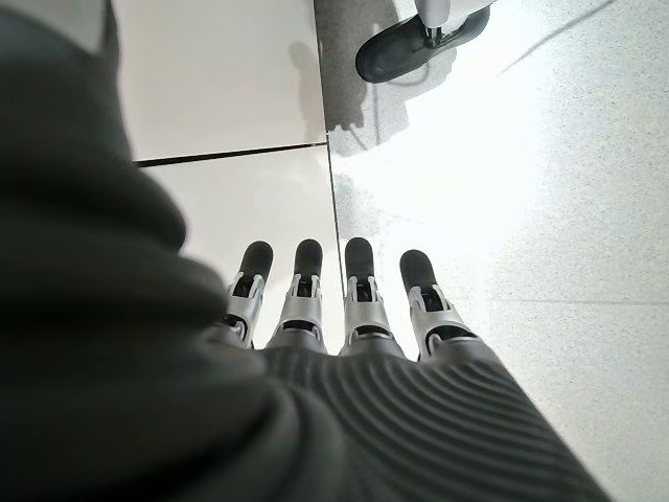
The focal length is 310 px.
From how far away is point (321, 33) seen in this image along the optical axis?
45.6 cm

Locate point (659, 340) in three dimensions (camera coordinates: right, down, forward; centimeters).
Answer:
(55.1, 13.6, 47.5)

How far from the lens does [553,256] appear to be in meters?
0.482

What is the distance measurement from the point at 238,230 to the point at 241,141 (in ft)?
0.255

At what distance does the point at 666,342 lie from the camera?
0.472 m

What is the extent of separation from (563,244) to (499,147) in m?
0.178

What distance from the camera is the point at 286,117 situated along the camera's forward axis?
14.09 inches

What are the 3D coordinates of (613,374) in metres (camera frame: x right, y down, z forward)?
(0.509, 0.202, 0.512)

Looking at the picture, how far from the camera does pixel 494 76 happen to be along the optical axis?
0.432 metres

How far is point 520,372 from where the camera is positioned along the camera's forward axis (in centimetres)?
55.3

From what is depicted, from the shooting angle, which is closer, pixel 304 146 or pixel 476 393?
pixel 476 393

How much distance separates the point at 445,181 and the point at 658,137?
270 millimetres

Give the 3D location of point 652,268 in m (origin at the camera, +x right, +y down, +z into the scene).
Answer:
(0.507, 0.022, 0.449)

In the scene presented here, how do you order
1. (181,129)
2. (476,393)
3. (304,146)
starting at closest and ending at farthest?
1. (476,393)
2. (181,129)
3. (304,146)

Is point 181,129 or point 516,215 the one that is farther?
point 516,215

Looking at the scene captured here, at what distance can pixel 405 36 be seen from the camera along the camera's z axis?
424 millimetres

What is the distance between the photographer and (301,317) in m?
0.099

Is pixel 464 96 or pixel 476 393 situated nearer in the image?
pixel 476 393

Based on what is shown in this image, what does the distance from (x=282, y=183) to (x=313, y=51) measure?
0.769ft

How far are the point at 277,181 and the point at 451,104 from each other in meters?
0.300

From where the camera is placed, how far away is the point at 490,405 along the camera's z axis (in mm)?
61

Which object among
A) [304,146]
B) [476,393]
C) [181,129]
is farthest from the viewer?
[304,146]

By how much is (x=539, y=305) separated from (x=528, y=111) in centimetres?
30.1
